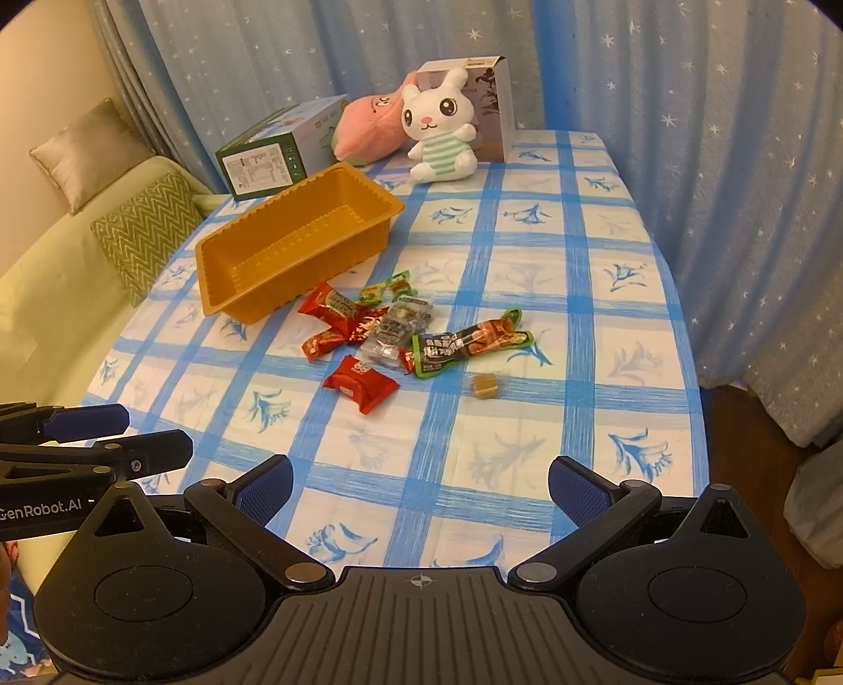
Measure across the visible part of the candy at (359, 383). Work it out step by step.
Physical size: about 5.3 cm
Edge pixels: (337, 368), (382, 400)
Size in pixels = sqrt((382 - 337)^2 + (400 - 368)^2) = 55 px
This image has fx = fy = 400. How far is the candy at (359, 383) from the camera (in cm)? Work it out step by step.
Depth = focal length * physical size / size in pixels = 400 * 5.3 / 55 = 38.5 cm
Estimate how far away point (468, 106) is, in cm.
50.9
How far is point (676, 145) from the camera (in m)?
0.581
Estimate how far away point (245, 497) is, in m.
0.091
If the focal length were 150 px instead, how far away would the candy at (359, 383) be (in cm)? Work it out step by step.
Depth = focal length * physical size / size in pixels = 150 * 5.3 / 55 = 14.5 cm
